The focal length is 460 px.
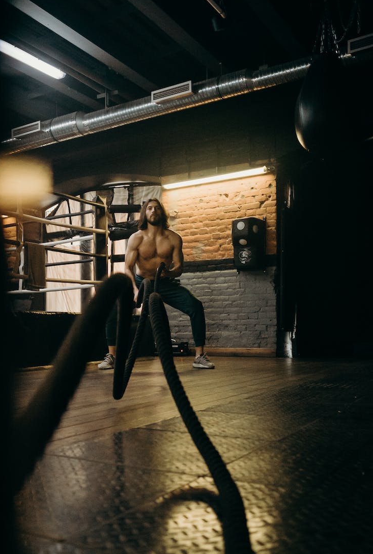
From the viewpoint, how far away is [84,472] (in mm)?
1044

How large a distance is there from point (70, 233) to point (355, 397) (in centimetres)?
694

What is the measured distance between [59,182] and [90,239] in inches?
88.5

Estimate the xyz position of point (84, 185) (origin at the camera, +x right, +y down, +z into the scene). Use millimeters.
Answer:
(-1821, -1627, 8183)

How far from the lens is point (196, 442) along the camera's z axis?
96 cm

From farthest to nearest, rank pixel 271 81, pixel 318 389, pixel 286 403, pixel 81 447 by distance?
pixel 271 81 > pixel 318 389 > pixel 286 403 > pixel 81 447

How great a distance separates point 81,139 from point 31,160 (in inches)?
46.3

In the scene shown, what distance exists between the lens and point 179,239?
4305mm

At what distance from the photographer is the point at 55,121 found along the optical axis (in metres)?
6.51

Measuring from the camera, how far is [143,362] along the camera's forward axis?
4.86 meters

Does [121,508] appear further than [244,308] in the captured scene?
No

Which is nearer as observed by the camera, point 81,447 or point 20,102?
point 81,447

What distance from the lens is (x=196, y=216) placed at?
278 inches

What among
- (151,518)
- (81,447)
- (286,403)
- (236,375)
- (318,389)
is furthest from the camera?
(236,375)

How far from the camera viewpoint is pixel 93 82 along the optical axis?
6319 mm

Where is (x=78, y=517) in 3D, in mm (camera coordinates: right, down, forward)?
(-184, 409, 781)

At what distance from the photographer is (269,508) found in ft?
2.72

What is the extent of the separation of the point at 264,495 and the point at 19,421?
21.6 inches

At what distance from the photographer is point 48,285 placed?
8.98m

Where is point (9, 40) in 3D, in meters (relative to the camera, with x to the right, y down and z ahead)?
(-2.01, -2.68, 5.20)

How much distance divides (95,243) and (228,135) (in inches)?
101

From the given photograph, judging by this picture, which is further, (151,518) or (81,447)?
(81,447)

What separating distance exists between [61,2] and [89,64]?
108cm
